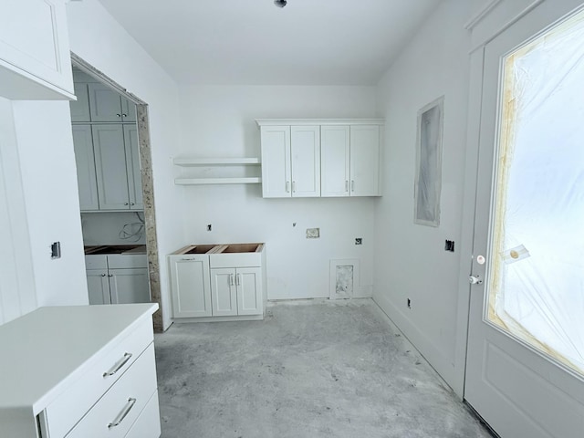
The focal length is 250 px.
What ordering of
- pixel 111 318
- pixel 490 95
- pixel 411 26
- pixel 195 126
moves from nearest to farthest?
pixel 111 318
pixel 490 95
pixel 411 26
pixel 195 126

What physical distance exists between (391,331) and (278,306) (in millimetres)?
1434

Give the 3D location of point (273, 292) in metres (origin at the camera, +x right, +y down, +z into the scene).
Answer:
(-0.27, 1.04, 3.50)

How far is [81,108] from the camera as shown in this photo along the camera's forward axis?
2.79 meters

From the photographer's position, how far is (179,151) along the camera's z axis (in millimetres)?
3256

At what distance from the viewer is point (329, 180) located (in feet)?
10.2

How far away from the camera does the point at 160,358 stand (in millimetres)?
2279

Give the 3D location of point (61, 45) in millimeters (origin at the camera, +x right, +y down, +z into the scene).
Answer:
(-1026, -774, 1095)

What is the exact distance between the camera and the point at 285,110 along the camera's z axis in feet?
10.8

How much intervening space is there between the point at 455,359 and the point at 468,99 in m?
1.81

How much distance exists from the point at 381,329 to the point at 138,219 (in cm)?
327

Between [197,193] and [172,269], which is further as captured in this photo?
[197,193]

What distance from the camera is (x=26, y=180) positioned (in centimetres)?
128

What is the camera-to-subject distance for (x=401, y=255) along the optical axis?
2650 mm

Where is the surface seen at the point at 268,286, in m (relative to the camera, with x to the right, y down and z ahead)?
(-0.33, 0.96, 3.49)

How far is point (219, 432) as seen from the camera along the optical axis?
1.54 metres

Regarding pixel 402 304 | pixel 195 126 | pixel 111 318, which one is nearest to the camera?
pixel 111 318

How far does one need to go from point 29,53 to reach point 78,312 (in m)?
1.15

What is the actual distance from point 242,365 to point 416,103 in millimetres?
2856

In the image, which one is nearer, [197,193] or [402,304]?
[402,304]

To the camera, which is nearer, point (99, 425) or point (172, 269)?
point (99, 425)

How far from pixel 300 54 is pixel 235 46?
65 cm

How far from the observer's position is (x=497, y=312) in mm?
1438
